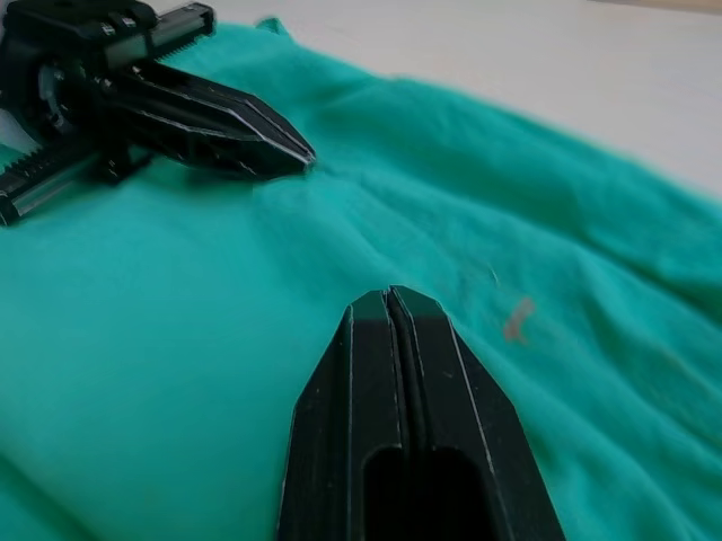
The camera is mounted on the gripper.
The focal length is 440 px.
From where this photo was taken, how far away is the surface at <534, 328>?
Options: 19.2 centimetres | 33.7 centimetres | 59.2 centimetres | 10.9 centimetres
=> 10.9 centimetres
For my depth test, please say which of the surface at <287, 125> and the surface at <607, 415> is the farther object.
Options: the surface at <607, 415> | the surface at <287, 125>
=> the surface at <287, 125>
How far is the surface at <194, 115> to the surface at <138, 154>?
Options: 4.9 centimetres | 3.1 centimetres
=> 3.1 centimetres
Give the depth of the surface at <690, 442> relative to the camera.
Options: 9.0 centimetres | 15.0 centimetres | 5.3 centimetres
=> 9.0 centimetres
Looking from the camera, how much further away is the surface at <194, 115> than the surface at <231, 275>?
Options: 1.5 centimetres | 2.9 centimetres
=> 2.9 centimetres
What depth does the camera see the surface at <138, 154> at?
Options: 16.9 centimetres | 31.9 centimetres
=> 16.9 centimetres
